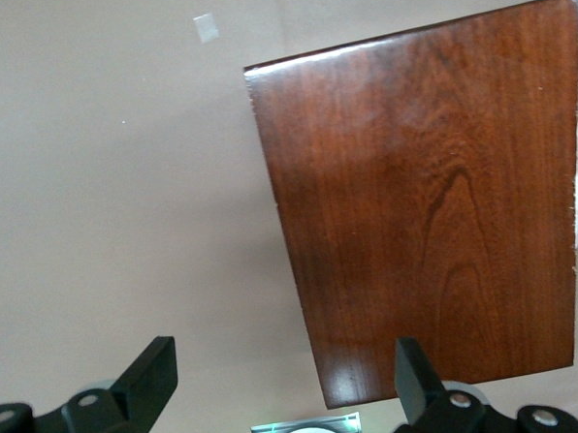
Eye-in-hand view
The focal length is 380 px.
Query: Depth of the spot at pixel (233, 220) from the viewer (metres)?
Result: 0.547m
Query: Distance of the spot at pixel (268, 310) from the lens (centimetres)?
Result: 59.0cm
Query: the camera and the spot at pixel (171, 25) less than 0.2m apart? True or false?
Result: false
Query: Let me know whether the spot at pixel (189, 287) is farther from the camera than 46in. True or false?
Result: false
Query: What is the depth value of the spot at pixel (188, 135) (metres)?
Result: 0.513m
